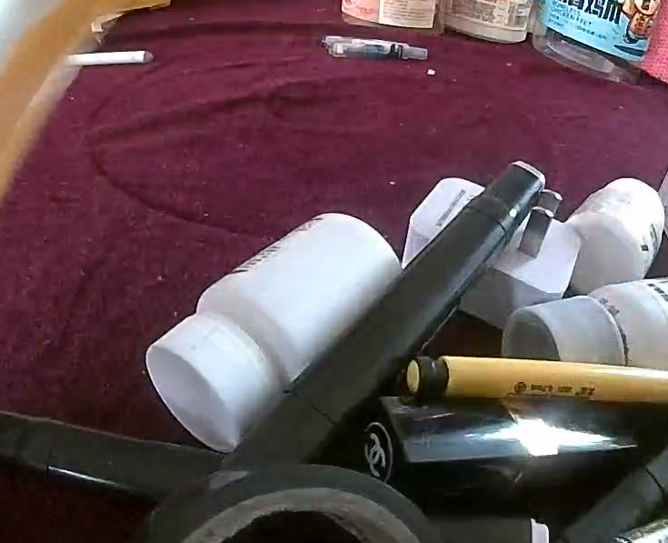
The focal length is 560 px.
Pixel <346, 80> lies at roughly 12.1 inches from the camera.
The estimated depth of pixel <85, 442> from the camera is 4.2 inches.
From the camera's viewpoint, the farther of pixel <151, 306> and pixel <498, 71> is pixel <498, 71>.
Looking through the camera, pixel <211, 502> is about 2.7 inches away.
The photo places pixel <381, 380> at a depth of 4.2 inches.
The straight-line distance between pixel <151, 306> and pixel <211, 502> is 3.9 inches.
